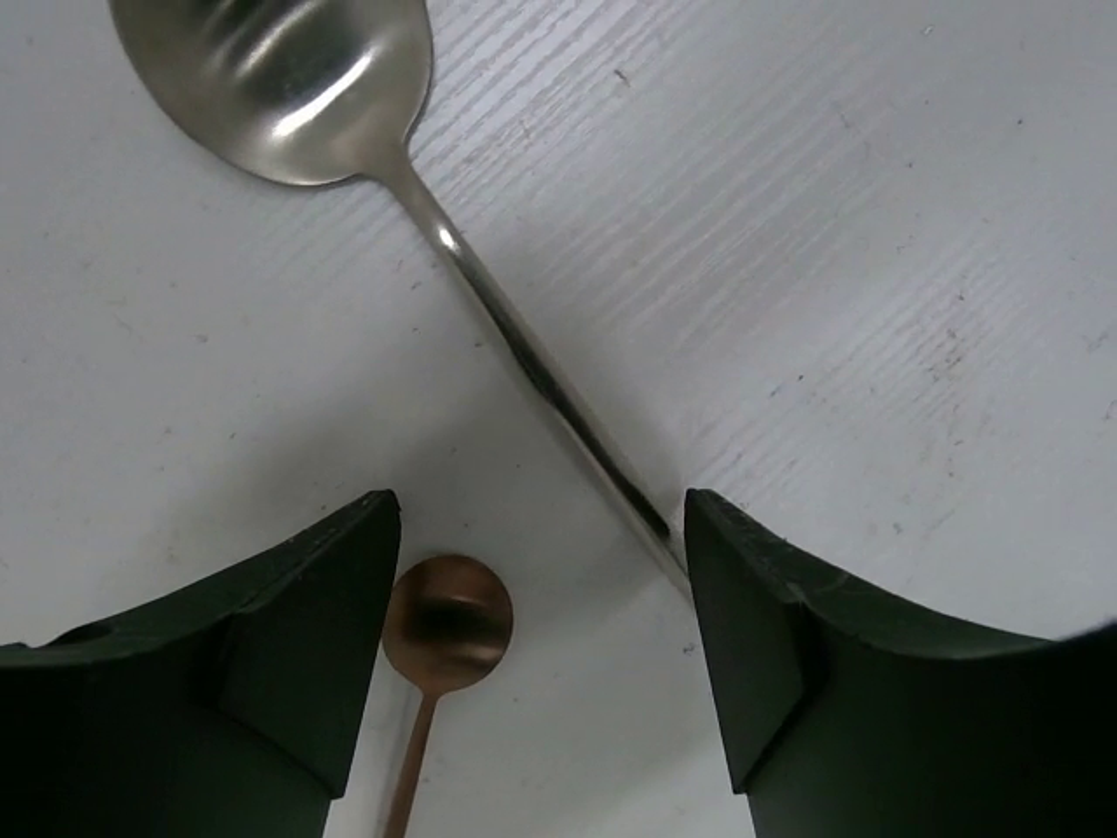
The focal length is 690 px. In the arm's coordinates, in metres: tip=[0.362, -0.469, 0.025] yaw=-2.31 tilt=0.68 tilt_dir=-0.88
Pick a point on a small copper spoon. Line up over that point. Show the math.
Small copper spoon: pixel (449, 618)
Going straight down, the gripper lands at: (535, 497)
Offset right in the picture ≈ -0.020 m
Offset up in the picture ≈ -0.027 m
Picture right, in the arm's axes = (cos(yaw), sin(yaw)) = (cos(-2.31), sin(-2.31)) = (-0.674, -0.739)
Picture up, in the arm's axes = (-sin(yaw), cos(yaw)) = (0.739, -0.674)
Move = offset right × picture right + offset up × picture up = -0.020 × (-0.674, -0.739) + (-0.027) × (0.739, -0.674) = (-0.006, 0.033) m
Target = tip + move = (0.362, -0.469) + (-0.006, 0.033) = (0.356, -0.436) m
Distance to move = √((-0.006)² + 0.033²) = 0.034 m
Already lined up (within 0.02 m)? 0.034 ≥ 0.02, so no
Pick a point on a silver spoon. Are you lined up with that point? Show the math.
Silver spoon: pixel (281, 89)
Going straight down, the gripper lands at: (535, 497)
Offset right in the picture ≈ -0.046 m
Offset up in the picture ≈ 0.082 m
Picture right, in the arm's axes = (cos(yaw), sin(yaw)) = (cos(-2.31), sin(-2.31)) = (-0.674, -0.739)
Picture up, in the arm's axes = (-sin(yaw), cos(yaw)) = (0.739, -0.674)
Move = offset right × picture right + offset up × picture up = -0.046 × (-0.674, -0.739) + 0.082 × (0.739, -0.674) = (0.092, -0.021) m
Target = tip + move = (0.362, -0.469) + (0.092, -0.021) = (0.454, -0.490) m
Distance to move = √(0.092² + (-0.021)²) = 0.094 m
Lined up (within 0.02 m)? 0.094 ≥ 0.02, so no
